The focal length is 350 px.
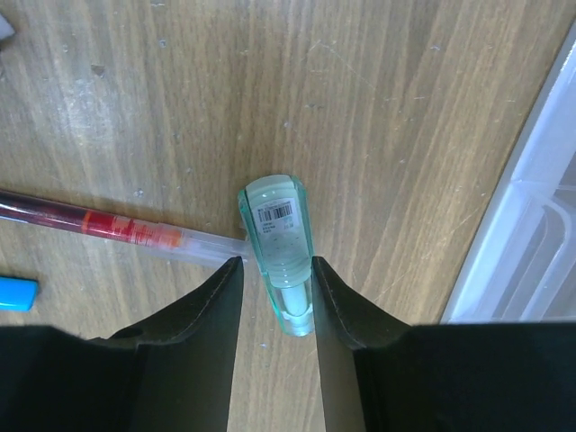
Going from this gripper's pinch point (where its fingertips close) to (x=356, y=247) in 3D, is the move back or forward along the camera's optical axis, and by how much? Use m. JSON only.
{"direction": "forward", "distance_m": 0.021}

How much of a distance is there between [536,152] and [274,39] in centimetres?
12.0

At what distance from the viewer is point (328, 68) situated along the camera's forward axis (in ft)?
0.425

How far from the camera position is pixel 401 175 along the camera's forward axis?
156mm

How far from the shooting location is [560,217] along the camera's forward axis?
0.141 meters

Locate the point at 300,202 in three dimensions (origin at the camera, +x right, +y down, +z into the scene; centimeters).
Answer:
(0.4, -0.6, 14.0)

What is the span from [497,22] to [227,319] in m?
0.146

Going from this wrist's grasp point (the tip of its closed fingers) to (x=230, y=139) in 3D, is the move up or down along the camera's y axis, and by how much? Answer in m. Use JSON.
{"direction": "up", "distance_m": 0.050}

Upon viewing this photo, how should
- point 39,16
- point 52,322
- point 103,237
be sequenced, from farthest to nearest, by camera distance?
point 52,322 > point 103,237 > point 39,16

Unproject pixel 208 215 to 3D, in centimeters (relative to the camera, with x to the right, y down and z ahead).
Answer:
(-3.5, -0.1, 14.9)

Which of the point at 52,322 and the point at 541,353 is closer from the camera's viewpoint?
the point at 541,353

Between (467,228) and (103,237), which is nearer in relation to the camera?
(103,237)

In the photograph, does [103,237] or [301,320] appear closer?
[103,237]

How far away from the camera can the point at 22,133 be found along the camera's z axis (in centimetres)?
12.3

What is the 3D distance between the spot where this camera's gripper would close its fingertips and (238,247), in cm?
2.0

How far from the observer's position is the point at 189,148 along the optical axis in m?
0.135

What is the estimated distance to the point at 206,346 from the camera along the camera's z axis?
0.085 m

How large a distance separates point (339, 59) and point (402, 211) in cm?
7.4

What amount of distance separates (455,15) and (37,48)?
0.473ft

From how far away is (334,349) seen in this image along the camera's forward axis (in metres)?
0.072

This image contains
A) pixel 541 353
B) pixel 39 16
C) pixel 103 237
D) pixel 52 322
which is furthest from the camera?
pixel 52 322

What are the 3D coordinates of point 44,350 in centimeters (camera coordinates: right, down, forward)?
(-2.5, 1.3, 3.5)

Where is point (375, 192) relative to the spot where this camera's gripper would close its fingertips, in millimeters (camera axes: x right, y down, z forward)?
(44, -31, 9)

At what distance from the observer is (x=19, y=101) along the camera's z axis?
0.118m

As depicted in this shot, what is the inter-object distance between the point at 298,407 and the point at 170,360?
188mm

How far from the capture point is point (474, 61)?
137 mm

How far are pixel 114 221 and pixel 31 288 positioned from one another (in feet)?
0.156
